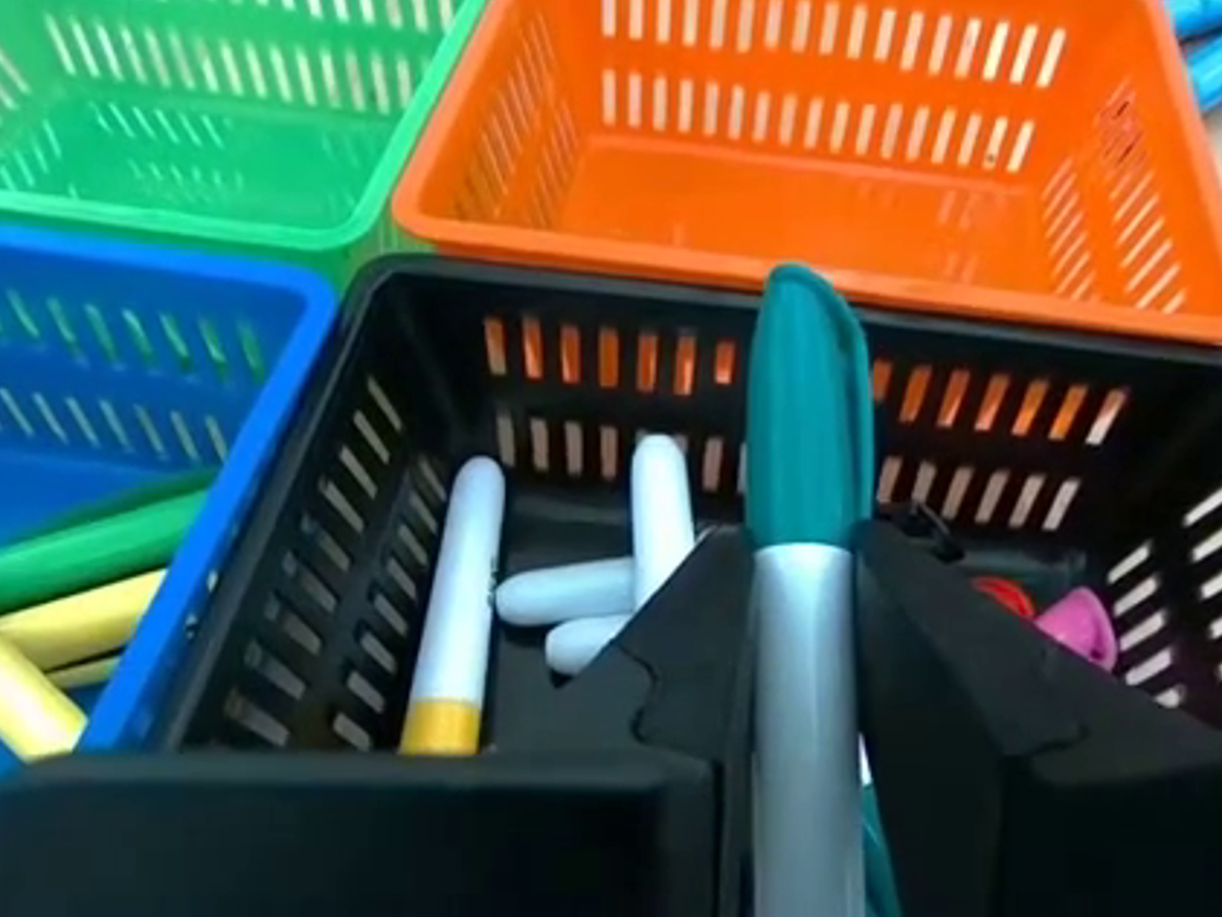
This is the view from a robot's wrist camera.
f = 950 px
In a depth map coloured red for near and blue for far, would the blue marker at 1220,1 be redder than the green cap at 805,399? no
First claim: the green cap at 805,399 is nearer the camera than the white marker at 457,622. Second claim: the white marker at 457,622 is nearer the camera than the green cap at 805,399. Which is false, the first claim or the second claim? the second claim
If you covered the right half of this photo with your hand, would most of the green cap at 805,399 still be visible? no
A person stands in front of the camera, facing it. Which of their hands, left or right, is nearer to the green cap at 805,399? left
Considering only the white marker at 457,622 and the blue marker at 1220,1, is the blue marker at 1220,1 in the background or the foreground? the background
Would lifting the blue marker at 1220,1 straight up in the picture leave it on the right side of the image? yes
